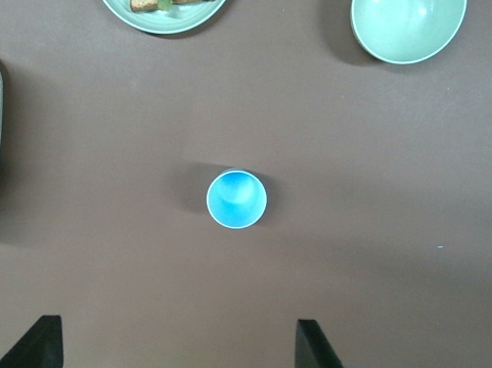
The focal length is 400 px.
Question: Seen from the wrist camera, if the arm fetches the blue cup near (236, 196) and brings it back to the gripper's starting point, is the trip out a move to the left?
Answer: no

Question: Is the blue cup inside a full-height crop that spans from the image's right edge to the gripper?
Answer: yes

